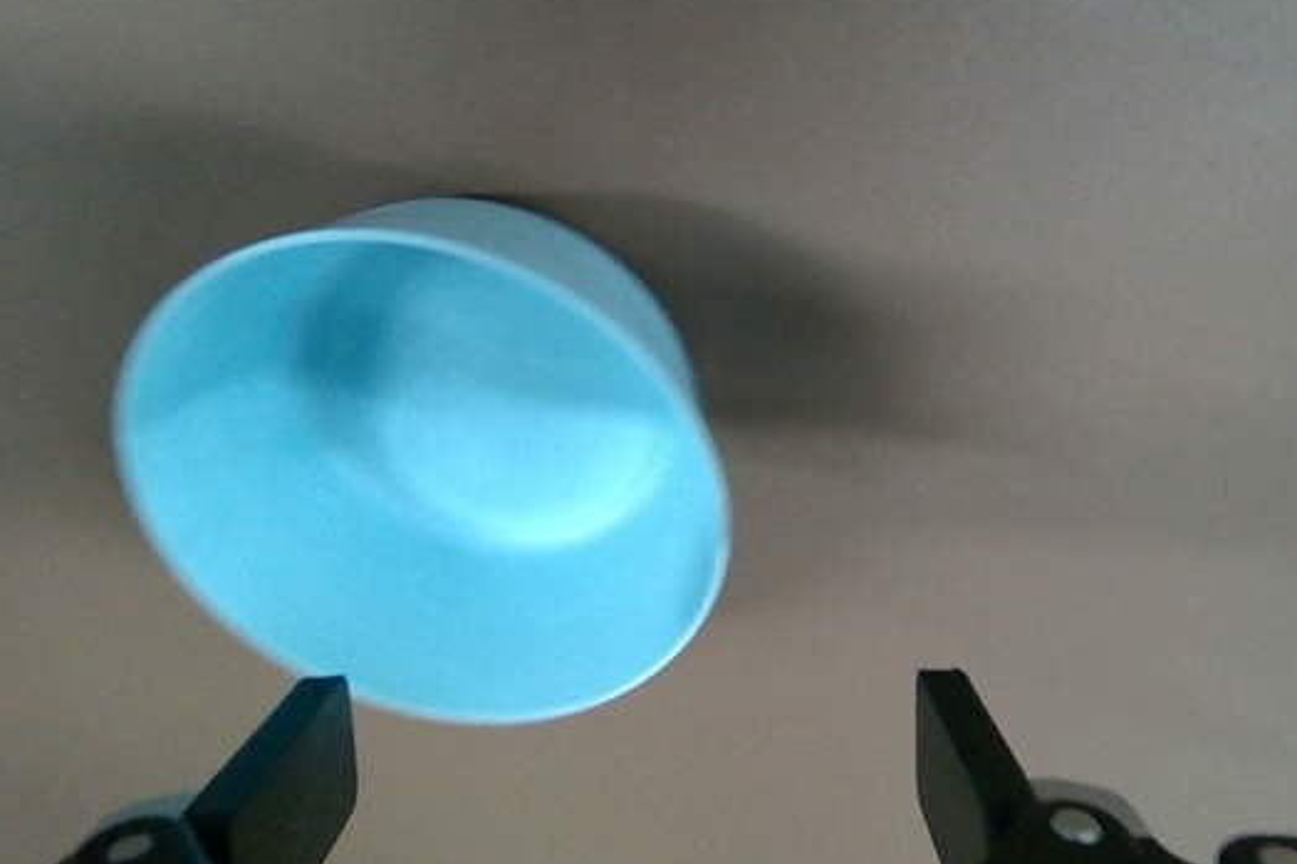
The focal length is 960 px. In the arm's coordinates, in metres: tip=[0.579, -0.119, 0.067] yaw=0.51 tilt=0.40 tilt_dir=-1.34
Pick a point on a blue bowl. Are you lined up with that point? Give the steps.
Blue bowl: pixel (414, 449)
Where the gripper would land: (678, 480)
Gap right in the picture ≈ -0.068 m
Gap up in the picture ≈ -0.004 m
Picture right, in the arm's axes = (cos(yaw), sin(yaw)) = (cos(0.51), sin(0.51)) = (0.873, 0.488)
Picture up, in the arm's axes = (-sin(yaw), cos(yaw)) = (-0.488, 0.873)
Move = gap right × picture right + gap up × picture up = -0.068 × (0.873, 0.488) + (-0.004) × (-0.488, 0.873) = (-0.057, -0.037) m
Target = tip + move = (0.579, -0.119) + (-0.057, -0.037) = (0.522, -0.156) m
Length of the move = √((-0.057)² + (-0.037)²) = 0.068 m
Lined up (within 0.02 m)? 0.068 ≥ 0.02, so no
